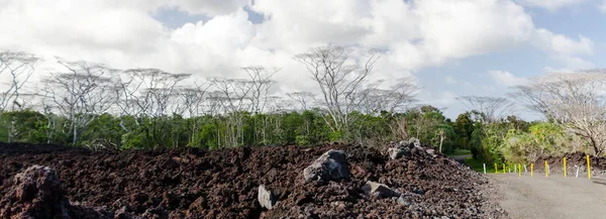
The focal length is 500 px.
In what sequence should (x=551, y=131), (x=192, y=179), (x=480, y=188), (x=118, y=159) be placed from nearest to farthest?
(x=192, y=179) → (x=118, y=159) → (x=480, y=188) → (x=551, y=131)

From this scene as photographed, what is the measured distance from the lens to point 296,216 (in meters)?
5.76

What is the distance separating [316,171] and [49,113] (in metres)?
34.2

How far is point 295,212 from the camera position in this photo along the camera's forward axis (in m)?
5.87

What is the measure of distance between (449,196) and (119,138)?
2766 cm

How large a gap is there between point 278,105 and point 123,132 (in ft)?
51.1

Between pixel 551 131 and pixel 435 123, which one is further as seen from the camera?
pixel 435 123

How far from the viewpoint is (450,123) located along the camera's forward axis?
146ft

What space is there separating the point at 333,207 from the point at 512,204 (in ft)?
16.1

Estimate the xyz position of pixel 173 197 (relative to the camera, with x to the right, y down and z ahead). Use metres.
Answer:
(-1.70, 1.15, 6.54)

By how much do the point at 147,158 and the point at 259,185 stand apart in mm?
2846

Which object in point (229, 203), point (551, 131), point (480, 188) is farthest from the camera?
point (551, 131)

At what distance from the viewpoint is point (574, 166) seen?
60.7 ft

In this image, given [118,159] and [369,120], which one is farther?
[369,120]

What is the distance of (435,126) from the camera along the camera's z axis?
104 feet

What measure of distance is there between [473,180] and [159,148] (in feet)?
25.0

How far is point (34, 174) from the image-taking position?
4426 mm

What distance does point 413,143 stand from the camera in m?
14.9

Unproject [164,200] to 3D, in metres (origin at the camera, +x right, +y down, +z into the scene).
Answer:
(-1.78, 1.16, 6.38)

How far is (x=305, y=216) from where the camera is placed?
5.71m

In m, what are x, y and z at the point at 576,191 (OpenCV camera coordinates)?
(6.49, 1.94, 11.84)

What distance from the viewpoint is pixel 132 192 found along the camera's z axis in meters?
6.82

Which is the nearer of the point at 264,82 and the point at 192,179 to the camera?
the point at 192,179
